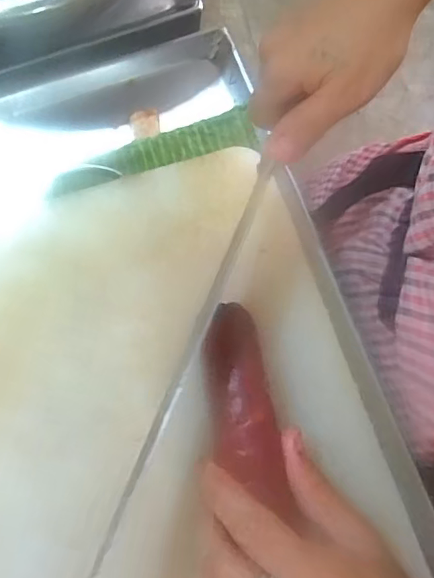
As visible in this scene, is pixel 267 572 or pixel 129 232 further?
pixel 129 232

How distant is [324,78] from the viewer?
0.279m

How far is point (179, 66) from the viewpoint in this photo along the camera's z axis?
394mm

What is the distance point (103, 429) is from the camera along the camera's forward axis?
13.76 inches

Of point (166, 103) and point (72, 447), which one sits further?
point (166, 103)

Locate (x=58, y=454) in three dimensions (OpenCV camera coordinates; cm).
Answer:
(-9.8, 9.4, 34.9)

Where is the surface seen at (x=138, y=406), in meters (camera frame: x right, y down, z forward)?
(-0.050, 0.066, 0.350)

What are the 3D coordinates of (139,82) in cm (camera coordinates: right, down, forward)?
(-6.0, -16.3, 39.5)

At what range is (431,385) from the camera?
277 mm

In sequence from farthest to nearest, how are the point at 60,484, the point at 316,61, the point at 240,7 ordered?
the point at 240,7 → the point at 60,484 → the point at 316,61

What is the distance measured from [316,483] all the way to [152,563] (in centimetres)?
10.6

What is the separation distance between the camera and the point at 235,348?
1.058 ft

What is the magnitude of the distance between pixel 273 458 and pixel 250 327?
0.067 meters

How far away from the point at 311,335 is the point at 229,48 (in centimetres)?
21.9

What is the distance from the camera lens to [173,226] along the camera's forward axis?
0.365 metres

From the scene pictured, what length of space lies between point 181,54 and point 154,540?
0.322 meters

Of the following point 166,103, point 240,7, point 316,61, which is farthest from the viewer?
point 240,7

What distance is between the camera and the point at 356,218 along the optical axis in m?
0.408

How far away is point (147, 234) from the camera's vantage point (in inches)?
14.24

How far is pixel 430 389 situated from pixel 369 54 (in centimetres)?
16.5

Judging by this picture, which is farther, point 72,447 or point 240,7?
point 240,7

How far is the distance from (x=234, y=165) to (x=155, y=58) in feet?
0.366

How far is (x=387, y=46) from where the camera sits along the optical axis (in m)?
0.282
